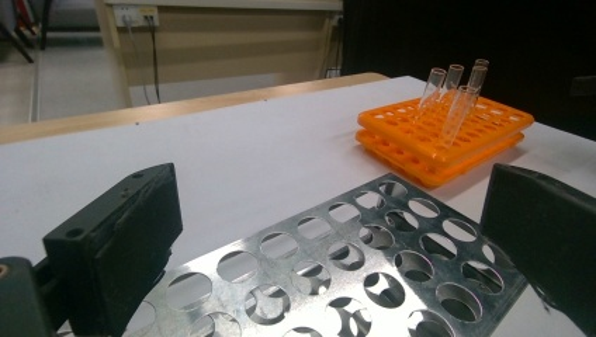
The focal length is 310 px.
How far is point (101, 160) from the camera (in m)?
0.32
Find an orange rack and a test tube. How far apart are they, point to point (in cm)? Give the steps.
Orange rack: at (399, 138), depth ≈ 33.3 cm
Test tube: at (464, 100), depth ≈ 27.5 cm
Difference across the image ≈ 4.9 cm
Depth difference = 33.3 − 27.5 = 5.8 cm
Straight-line distance = √(difference across the image² + depth difference²) = √(4.9² + 5.8²) = 7.6 cm
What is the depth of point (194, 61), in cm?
153.9
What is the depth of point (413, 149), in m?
0.32
